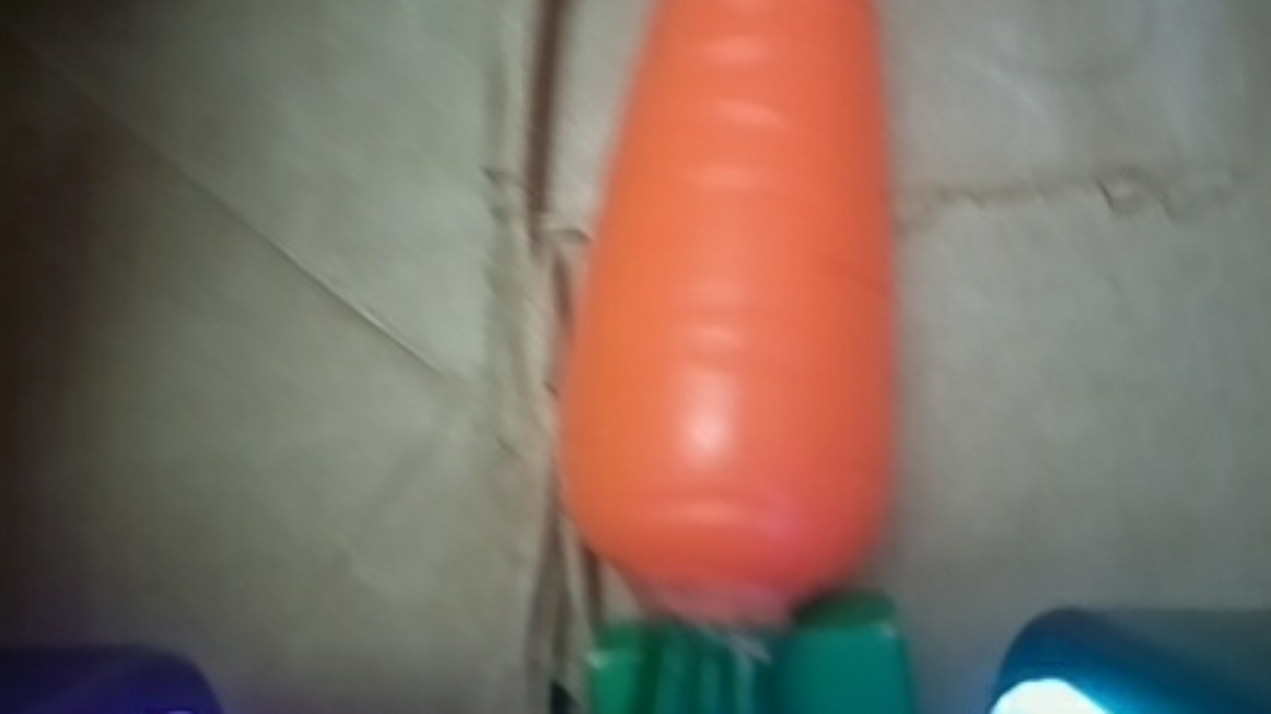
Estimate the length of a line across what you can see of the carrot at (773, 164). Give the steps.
True span ≈ 2.6 cm
Endpoints: (613, 164), (887, 164)
Span in the image = 887 - 613 = 274 px
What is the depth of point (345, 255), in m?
0.112
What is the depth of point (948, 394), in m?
0.100
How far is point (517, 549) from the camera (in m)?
0.106
